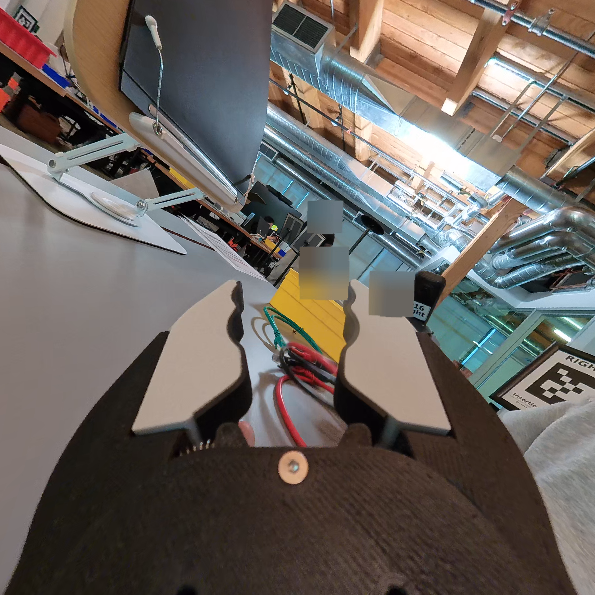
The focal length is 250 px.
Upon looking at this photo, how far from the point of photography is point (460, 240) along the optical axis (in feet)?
12.65

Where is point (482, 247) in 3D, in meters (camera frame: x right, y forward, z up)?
(2.067, 2.796, 0.557)

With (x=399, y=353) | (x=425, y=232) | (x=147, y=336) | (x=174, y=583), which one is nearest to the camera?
(x=174, y=583)

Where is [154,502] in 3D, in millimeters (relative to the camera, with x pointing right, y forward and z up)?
(-26, 45, -37)

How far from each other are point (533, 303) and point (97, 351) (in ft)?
16.00

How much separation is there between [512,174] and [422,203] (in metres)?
2.32

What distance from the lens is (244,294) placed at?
0.54m

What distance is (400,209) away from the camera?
4.77m

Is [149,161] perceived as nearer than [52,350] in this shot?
No

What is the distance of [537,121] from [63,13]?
6.01 m

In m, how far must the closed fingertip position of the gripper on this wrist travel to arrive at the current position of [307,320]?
0.46

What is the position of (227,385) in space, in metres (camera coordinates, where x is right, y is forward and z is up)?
(-0.020, 0.071, -0.025)

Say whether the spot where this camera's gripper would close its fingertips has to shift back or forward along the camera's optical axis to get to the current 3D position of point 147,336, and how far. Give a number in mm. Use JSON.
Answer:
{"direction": "forward", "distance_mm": 62}

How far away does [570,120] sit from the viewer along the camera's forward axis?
2333mm

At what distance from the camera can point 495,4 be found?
1.58 m

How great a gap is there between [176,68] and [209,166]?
0.366 ft

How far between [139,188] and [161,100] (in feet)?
8.58

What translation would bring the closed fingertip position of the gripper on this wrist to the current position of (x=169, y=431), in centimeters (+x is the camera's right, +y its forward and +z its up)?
(-2.9, -8.4, -4.2)

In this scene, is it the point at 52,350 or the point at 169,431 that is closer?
the point at 169,431

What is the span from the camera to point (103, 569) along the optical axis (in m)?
0.04

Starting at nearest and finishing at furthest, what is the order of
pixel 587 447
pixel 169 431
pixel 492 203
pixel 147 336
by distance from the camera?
pixel 169 431
pixel 147 336
pixel 587 447
pixel 492 203

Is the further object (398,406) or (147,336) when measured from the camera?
(147,336)

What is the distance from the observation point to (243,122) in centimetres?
43.9

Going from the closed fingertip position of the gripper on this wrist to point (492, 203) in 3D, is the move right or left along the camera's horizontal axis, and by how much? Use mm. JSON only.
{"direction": "right", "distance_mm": 2274}

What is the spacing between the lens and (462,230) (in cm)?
387.6

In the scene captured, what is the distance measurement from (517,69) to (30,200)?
3.54 metres

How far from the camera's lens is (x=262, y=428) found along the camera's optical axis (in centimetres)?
20.9
